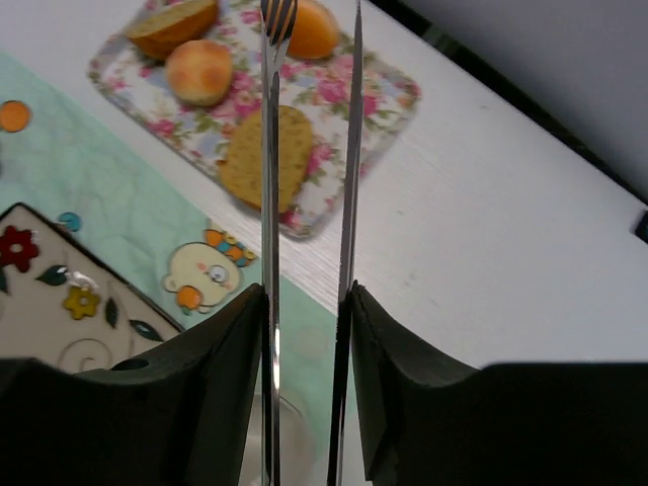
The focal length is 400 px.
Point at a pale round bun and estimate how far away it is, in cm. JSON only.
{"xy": [198, 66], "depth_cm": 38.0}
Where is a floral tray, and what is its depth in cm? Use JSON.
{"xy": [129, 80], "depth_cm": 41.4}
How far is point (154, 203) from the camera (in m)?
0.397
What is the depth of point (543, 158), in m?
0.433
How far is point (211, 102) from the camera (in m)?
0.401
